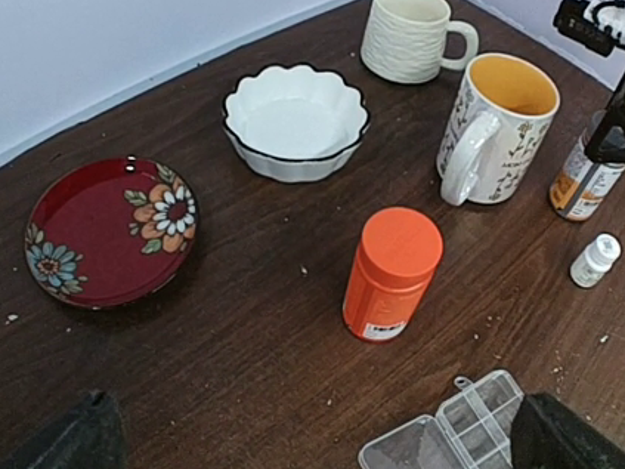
(1) Dragging the red plate at (113, 230) to the left in the image: away from the centre or toward the centre?
Solution: away from the centre
(2) Would a coin placed midway between the orange bottle at (398, 255) and the small white bottle at (602, 252) be on the right of the small white bottle at (602, 252) in the photo?
Solution: no
(3) If the gripper was sweeping rightward in the camera view to line up with the orange bottle at (398, 255) and stopped now, which describes its error, overshot or stopped short?
Solution: stopped short
